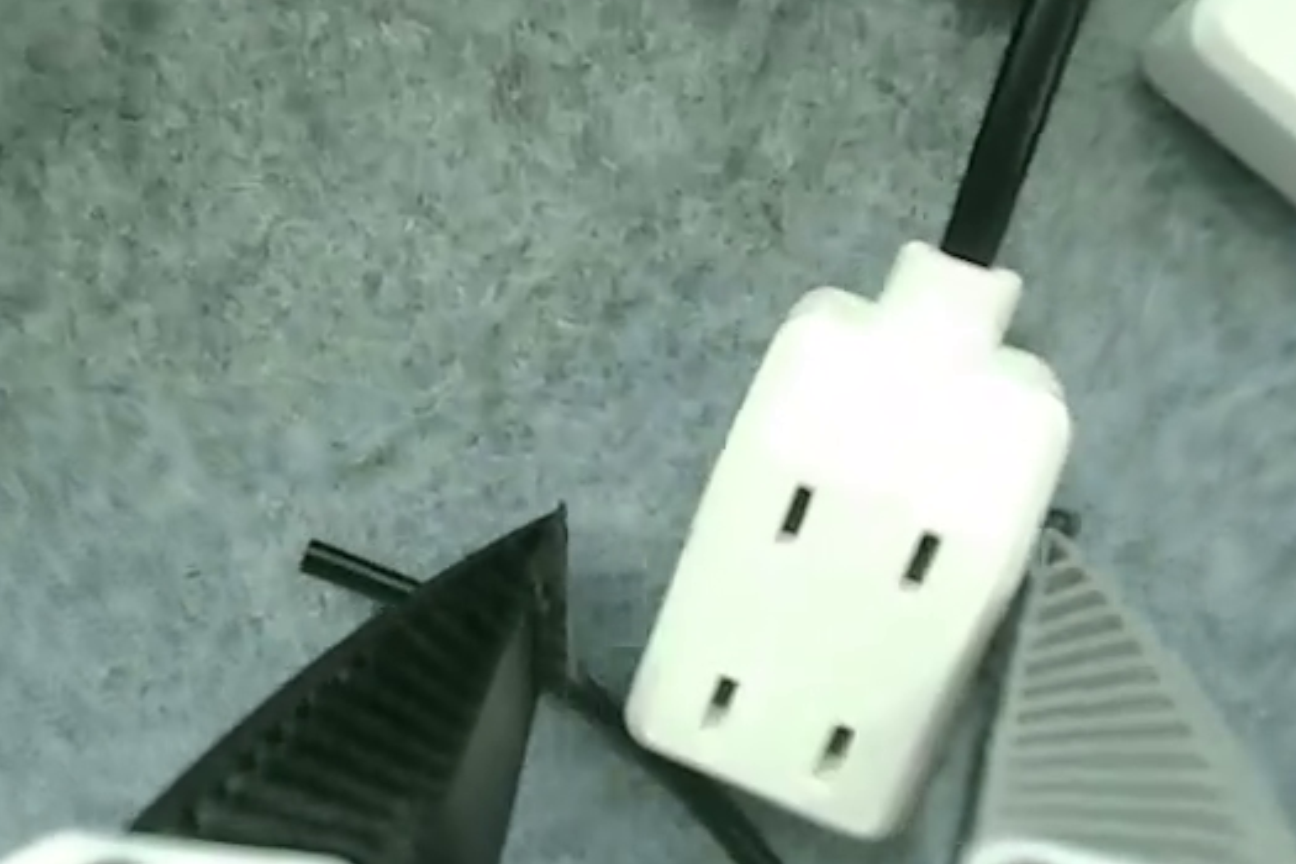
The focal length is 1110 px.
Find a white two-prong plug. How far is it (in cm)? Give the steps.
Location: (884, 480)
Edges: (749, 790), (981, 267)
Span in the image = √((981 - 749)² + (790 - 267)²) = 572 px
True span ≈ 5.5 cm
Distance from the camera = focal length · true span / span in the image = 1110 · 5.5 / 572 = 10.7 cm
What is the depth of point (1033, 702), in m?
0.09
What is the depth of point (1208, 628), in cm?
11.8
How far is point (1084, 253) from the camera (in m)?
0.12
